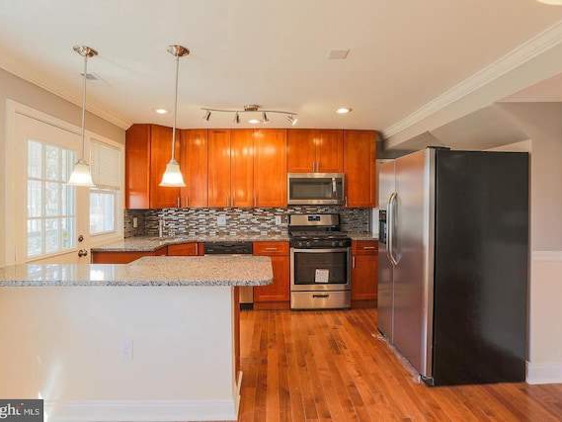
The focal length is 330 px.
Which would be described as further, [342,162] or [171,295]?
[342,162]

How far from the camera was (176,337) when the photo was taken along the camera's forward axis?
2.03 metres

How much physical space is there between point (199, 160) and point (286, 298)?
6.72 ft

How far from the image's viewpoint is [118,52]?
6.93 ft

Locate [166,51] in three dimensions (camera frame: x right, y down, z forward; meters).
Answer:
(-0.71, -0.98, 2.08)

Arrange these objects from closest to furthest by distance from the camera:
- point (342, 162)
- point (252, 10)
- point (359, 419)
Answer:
point (252, 10) < point (359, 419) < point (342, 162)

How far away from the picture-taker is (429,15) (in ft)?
5.39

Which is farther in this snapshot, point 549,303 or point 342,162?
point 342,162

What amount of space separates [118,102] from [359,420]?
3.22m

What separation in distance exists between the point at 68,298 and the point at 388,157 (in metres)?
3.98

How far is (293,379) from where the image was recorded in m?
2.46

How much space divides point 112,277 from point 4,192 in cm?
108

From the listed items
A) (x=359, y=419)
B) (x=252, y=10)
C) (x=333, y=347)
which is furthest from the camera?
(x=333, y=347)

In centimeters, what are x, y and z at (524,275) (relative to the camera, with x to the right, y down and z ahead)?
(179, 47, 238)

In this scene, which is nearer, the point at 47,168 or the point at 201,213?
the point at 47,168

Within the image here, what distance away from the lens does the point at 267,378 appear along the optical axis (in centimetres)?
249

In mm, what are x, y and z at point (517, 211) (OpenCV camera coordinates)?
(1712, 0, 2358)

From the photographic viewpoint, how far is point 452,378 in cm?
236

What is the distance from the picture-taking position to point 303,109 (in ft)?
10.9

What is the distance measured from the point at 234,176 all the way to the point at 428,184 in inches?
100.0

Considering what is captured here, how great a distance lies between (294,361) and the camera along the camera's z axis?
108 inches

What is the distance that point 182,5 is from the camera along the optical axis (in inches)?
63.5

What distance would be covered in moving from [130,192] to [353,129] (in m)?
2.83
